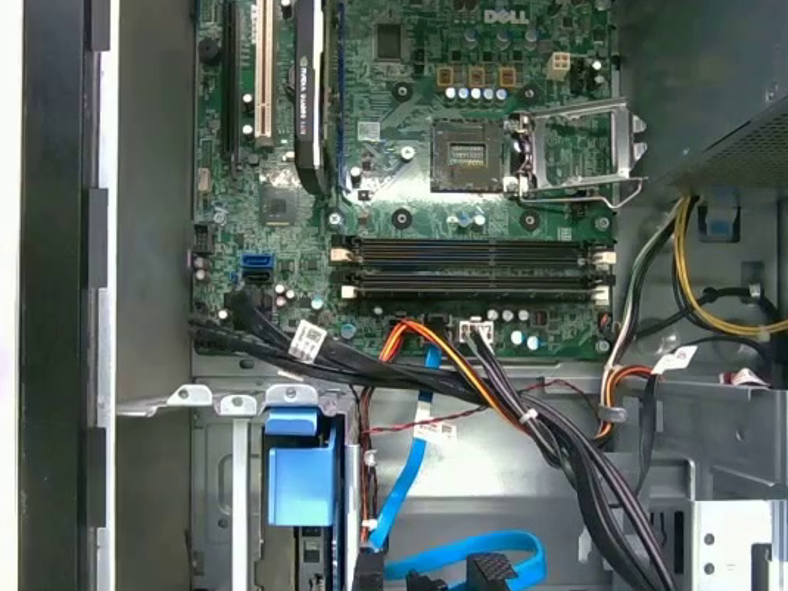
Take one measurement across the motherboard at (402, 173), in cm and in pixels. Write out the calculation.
True size ≈ 23.5 cm
Edge pixels: (196, 170), (613, 177)
Size in the image = √((613 - 196)² + (177 - 170)²) = 417 px
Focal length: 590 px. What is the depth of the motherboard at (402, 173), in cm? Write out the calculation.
Depth = focal length · true size / size in the image = 590 · 23.5 / 417 = 33.2 cm
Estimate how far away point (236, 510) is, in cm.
19.9
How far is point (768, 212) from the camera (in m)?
0.36
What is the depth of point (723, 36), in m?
0.25
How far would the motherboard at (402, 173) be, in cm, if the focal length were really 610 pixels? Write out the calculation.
Depth = focal length · true size / size in the image = 610 · 23.5 / 417 = 34.4 cm
